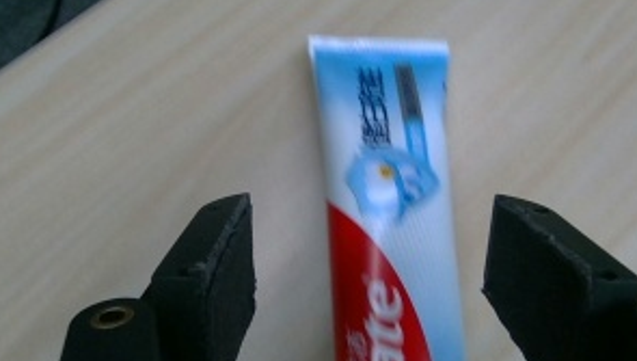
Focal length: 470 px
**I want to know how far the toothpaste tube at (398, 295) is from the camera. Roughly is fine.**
139 millimeters.

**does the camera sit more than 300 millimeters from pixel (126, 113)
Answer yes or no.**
No.

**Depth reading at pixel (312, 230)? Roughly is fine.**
177 millimeters.

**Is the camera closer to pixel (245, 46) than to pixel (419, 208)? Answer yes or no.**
No.

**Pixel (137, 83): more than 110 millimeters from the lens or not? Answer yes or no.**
Yes.

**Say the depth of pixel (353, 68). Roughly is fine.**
177 millimeters.

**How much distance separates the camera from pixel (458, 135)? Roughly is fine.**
188 millimeters.

